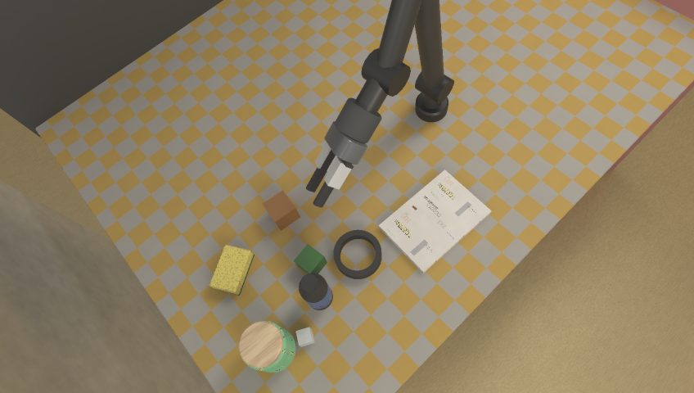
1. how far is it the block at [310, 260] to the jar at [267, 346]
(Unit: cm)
~19.1 cm
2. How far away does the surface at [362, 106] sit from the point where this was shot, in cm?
~75.4 cm
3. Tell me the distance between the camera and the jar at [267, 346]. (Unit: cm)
~74.1 cm
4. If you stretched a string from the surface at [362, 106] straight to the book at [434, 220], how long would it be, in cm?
~30.5 cm
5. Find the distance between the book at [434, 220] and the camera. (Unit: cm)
~90.8 cm
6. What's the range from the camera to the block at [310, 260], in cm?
~86.5 cm
